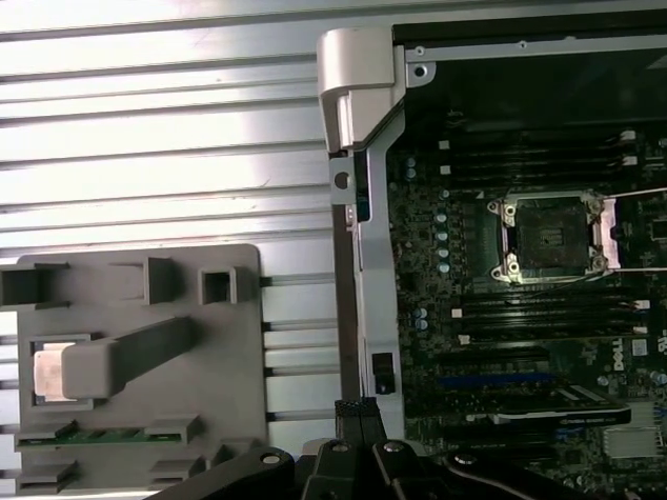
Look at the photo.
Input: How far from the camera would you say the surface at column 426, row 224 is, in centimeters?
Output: ~34.8 centimeters
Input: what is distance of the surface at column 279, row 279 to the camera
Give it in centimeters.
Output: ~37.1 centimeters
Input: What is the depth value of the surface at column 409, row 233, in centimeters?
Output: ~34.8 centimeters
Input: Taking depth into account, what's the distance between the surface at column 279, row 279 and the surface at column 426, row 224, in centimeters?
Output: ~13.6 centimeters
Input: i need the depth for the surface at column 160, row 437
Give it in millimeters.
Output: ~340 millimeters
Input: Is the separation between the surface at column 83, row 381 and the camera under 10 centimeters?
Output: nope
